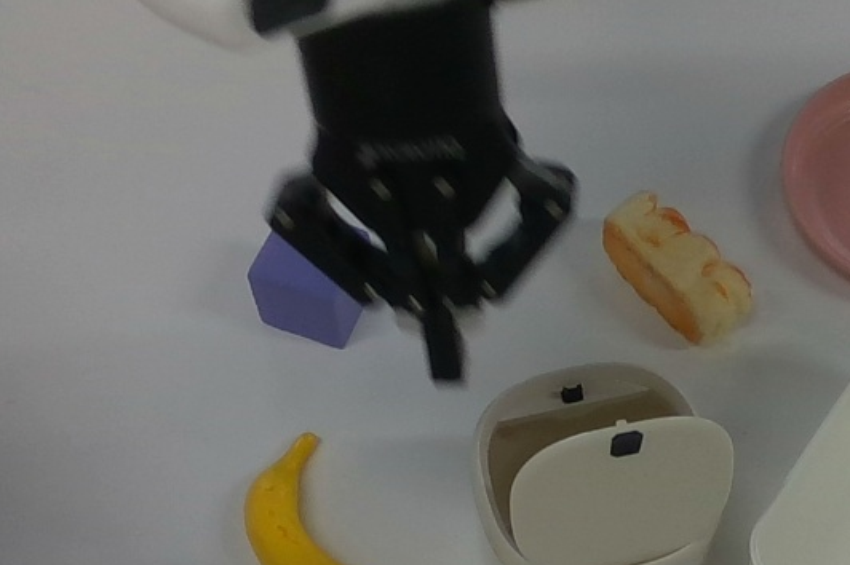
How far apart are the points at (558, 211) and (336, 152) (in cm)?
9.0
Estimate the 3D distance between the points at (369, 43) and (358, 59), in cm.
0.8
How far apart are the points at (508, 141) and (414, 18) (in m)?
0.066
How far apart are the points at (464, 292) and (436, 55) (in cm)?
11.4
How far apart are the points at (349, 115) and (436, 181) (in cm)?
4.7
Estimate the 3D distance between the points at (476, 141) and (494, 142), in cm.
0.7
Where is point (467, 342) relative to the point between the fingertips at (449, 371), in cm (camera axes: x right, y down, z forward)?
0.9, -1.1, -1.9
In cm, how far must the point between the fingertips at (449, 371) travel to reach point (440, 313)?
3.7
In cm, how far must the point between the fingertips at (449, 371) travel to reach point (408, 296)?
5.0
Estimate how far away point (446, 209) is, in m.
0.562
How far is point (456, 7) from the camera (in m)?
0.511
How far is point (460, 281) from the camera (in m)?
0.591
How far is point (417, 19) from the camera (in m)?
0.505
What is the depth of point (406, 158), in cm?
55.7
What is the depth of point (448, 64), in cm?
51.1
